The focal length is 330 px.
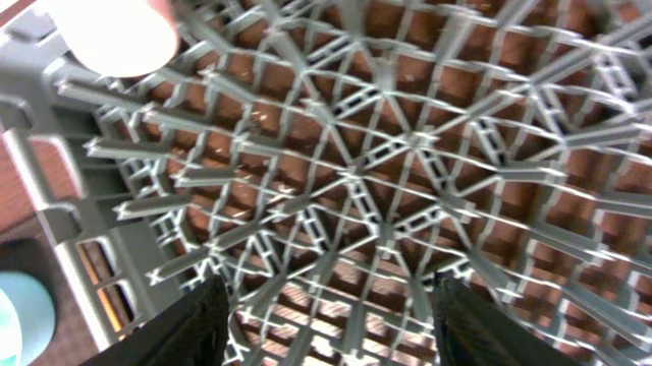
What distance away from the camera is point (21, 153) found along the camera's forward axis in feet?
0.816

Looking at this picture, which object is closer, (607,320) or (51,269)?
(607,320)

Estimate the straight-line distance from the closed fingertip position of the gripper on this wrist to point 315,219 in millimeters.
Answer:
198

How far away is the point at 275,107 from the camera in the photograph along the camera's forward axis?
0.992 feet

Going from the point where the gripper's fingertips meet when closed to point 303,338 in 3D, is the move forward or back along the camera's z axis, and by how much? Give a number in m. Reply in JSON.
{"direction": "forward", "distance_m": 0.176}

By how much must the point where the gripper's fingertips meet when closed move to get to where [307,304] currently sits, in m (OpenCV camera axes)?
(-0.014, 0.079, 0.210)

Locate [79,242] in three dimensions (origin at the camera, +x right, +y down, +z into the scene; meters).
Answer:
(-0.187, 0.047, 0.252)

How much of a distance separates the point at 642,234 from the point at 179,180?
0.357 metres

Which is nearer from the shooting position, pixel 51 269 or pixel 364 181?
pixel 364 181

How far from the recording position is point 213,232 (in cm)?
31.1

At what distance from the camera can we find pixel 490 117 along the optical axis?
0.267 metres

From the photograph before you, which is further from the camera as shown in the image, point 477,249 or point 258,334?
point 258,334

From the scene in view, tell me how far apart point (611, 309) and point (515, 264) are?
0.069 metres

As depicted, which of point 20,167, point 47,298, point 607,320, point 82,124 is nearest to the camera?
point 607,320

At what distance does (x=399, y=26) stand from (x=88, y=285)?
0.320m

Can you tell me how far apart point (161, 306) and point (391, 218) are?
21.5 cm

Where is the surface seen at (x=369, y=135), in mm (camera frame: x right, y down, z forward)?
(39, -39, 281)

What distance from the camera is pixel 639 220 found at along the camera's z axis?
0.260 metres

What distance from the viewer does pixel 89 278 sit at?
0.245 meters

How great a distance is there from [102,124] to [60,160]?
75 millimetres

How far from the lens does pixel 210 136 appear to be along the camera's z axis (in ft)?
1.034

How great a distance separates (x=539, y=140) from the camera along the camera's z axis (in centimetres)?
26.7

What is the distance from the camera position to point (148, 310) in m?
0.274

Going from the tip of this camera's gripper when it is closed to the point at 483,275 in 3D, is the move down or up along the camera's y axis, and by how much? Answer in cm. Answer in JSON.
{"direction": "down", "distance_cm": 3.1}

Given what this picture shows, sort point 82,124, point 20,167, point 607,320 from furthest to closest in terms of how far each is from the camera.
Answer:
1. point 82,124
2. point 20,167
3. point 607,320

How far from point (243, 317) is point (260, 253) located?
0.066 meters

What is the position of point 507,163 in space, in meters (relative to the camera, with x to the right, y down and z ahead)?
(0.149, -0.015, 0.265)
